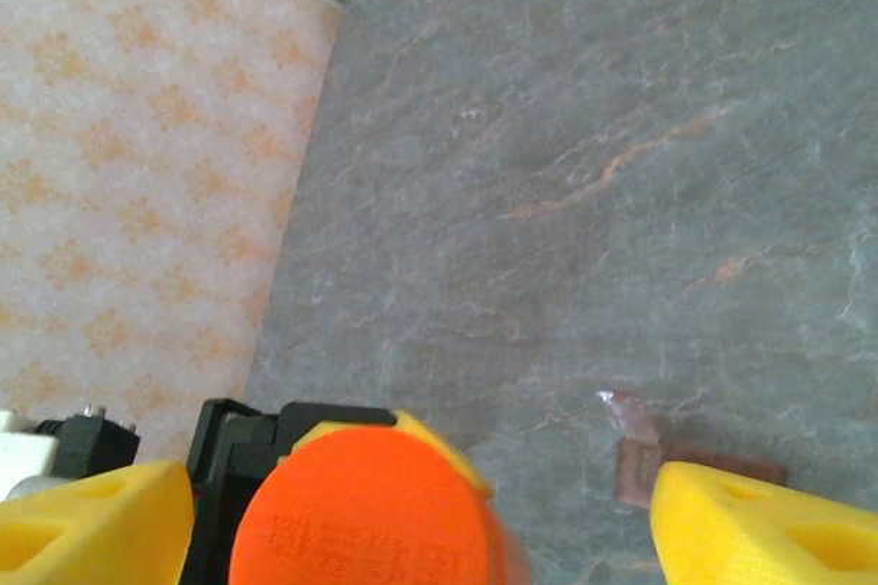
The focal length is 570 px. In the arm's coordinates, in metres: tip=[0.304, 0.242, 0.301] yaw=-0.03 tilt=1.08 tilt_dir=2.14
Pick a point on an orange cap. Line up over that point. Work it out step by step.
Orange cap: at (357, 549)
Spot straight below the gripper: (839, 488)
Offset right in the image: about -0.021 m
Offset up in the image: about -0.011 m
Image right, in the arm's axes = (cos(yaw), sin(yaw)) = (cos(-0.03), sin(-0.03)) = (1.000, -0.030)
Image up, in the arm's axes = (-sin(yaw), cos(yaw)) = (0.030, 1.000)
Move = offset right * image right + offset up * image up = -0.021 * (1.000, -0.030) + (-0.011) * (0.030, 1.000) = (-0.021, -0.010) m
New position = tip + move = (0.304, 0.242) + (-0.021, -0.010) = (0.283, 0.232) m
Length of the move = sqrt((-0.021)^2 + (-0.010)^2) = 0.023 m
Lined up before moving (within 0.02 m)? 0.023 >= 0.02, so no
